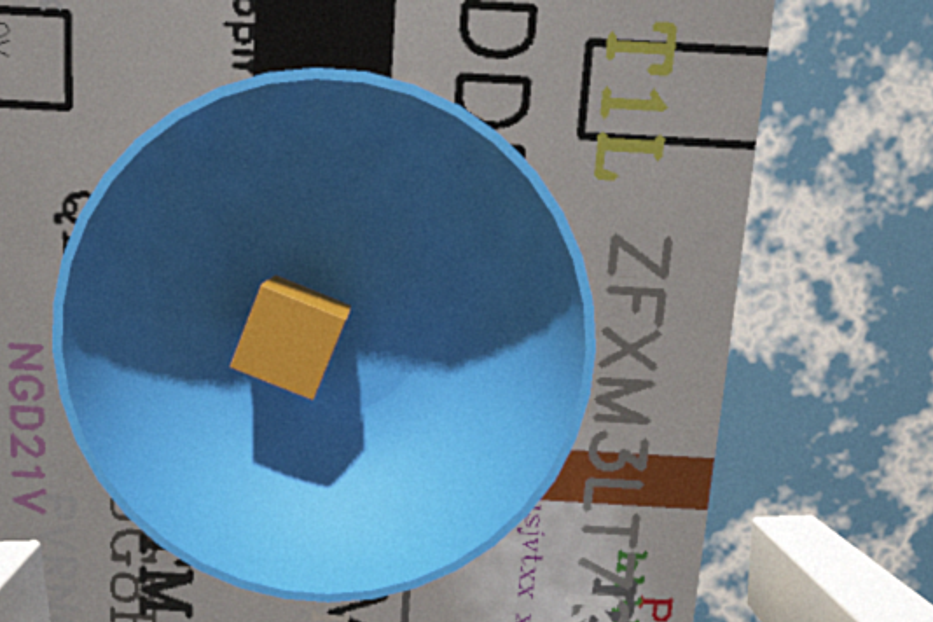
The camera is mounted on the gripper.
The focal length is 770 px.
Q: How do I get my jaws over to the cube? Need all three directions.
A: left 3.2 centimeters / up 0.0 centimeters / forward 15.1 centimeters
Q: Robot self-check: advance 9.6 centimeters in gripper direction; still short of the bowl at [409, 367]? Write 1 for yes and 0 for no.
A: 1
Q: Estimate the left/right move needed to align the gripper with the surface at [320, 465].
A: left 2.5 centimeters
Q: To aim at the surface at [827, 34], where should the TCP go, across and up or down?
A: right 15.3 centimeters / up 10.0 centimeters
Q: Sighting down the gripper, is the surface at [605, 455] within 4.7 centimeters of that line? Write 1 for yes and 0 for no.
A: 0
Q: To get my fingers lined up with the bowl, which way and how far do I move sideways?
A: right 0.8 centimeters
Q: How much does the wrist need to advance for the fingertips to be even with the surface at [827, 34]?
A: 18.6 centimeters
